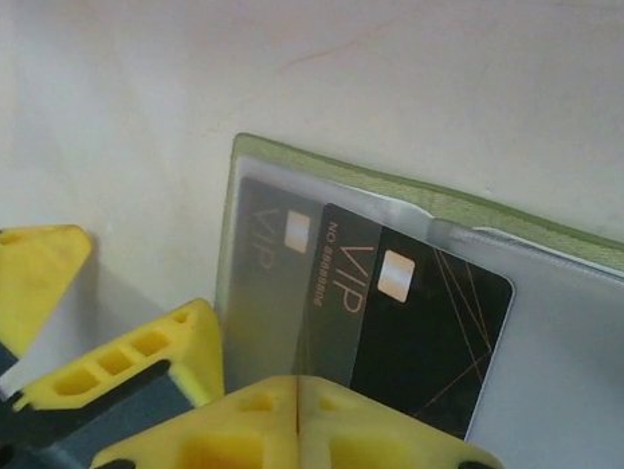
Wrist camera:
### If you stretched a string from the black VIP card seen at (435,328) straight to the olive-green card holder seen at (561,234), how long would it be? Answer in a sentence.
Taking depth into account, the black VIP card seen at (435,328) and the olive-green card holder seen at (561,234) are 3.8 cm apart.

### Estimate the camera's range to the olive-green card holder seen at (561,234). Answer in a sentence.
The olive-green card holder seen at (561,234) has a depth from the camera of 11.4 cm.

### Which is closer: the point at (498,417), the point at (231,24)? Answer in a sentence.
In the comparison between the point at (498,417) and the point at (231,24), the closer to the camera is the point at (498,417).

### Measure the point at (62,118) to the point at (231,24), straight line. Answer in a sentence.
The straight-line distance between the point at (62,118) and the point at (231,24) is 12.5 cm.

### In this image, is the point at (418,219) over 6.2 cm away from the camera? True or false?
true

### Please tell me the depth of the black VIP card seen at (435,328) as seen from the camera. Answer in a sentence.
The black VIP card seen at (435,328) sits 13.4 cm from the camera.

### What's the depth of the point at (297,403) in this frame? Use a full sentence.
The distance between the camera and the point at (297,403) comes out to 8.0 cm.

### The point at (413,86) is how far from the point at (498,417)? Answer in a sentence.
The straight-line distance between the point at (498,417) and the point at (413,86) is 8.2 cm.

